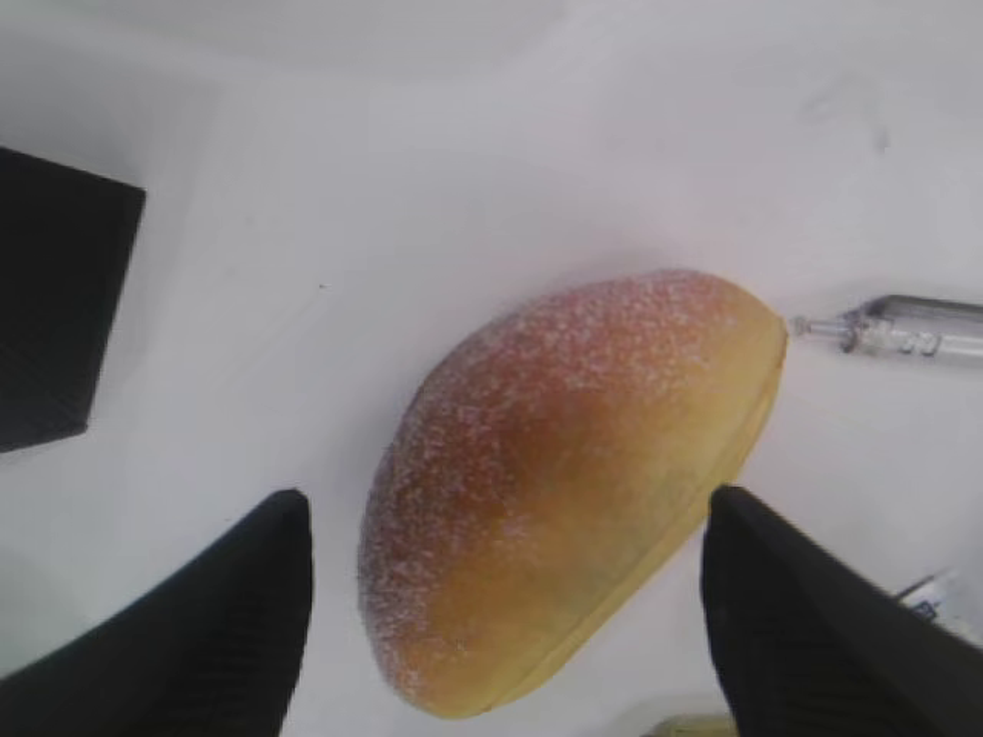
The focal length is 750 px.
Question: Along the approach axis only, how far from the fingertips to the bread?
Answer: Approx. 2.6 cm.

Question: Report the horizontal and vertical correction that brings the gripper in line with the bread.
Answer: You'd go 1.0 cm to the right and 0.1 cm up.

